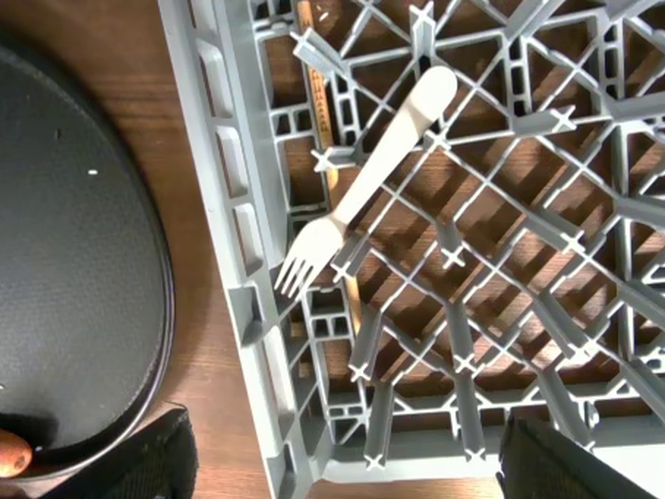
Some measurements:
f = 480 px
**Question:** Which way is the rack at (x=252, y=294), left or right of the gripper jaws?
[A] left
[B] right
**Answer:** [A] left

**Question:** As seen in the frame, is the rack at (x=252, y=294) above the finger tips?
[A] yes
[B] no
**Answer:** [A] yes

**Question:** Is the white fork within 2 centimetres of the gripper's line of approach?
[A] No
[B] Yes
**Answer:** [B] Yes

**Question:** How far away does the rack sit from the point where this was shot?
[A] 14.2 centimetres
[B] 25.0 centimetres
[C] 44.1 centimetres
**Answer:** [B] 25.0 centimetres

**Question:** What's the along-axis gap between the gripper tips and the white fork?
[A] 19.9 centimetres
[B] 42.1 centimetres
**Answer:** [A] 19.9 centimetres

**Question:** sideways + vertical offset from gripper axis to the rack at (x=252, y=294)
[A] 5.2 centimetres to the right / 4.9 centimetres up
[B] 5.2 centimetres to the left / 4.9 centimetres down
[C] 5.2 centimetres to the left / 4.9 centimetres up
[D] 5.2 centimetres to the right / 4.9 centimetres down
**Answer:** [B] 5.2 centimetres to the left / 4.9 centimetres down

